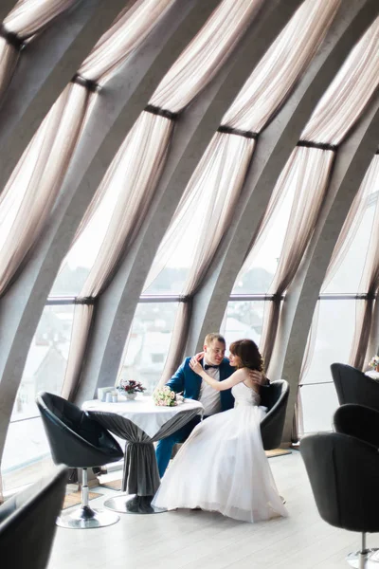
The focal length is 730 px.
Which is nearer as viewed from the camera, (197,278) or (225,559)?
(225,559)

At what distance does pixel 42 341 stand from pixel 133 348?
1267 mm

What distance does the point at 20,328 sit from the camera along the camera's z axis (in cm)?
620

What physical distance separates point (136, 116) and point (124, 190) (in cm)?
100

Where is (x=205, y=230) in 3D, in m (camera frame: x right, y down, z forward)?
(0.17, -0.59, 8.09)

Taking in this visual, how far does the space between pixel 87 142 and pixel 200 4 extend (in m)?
1.44

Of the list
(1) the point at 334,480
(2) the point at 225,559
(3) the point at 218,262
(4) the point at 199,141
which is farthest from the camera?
(3) the point at 218,262

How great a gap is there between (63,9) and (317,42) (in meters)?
3.21

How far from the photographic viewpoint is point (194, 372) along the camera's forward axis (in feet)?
23.4

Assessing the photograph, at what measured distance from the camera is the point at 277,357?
9539 millimetres

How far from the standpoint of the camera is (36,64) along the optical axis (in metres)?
5.25

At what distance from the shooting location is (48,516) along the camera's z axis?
10.7 ft

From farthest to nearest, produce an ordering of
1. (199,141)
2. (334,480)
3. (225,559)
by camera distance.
1. (199,141)
2. (225,559)
3. (334,480)

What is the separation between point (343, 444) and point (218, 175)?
13.8ft

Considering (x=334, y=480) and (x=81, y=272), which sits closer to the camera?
(x=334, y=480)

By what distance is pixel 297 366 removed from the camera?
948cm

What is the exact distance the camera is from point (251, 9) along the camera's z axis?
6.50 meters

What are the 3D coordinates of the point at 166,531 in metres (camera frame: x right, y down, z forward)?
(-0.19, 1.99, 5.93)

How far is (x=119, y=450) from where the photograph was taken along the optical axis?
625 centimetres

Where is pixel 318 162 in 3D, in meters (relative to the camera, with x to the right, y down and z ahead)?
(1.61, -1.51, 9.13)

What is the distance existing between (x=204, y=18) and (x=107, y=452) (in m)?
3.58

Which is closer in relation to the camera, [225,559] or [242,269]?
[225,559]

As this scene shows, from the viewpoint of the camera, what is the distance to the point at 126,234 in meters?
7.18
